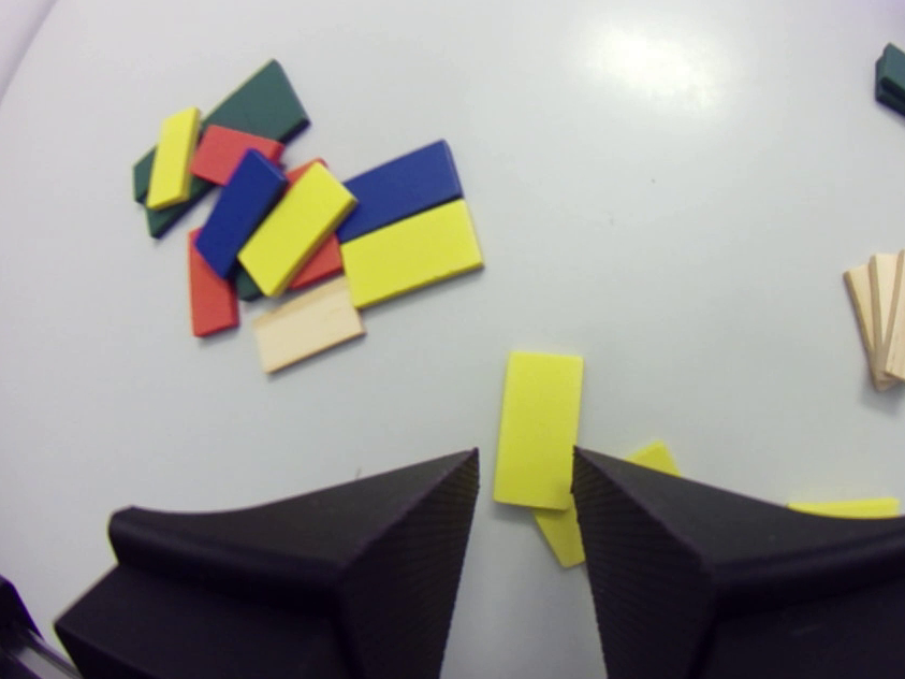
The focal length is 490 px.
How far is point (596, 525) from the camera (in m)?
0.108
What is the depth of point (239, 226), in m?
0.141
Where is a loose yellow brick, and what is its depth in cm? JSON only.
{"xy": [539, 425], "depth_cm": 13.2}
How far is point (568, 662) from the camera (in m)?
0.131
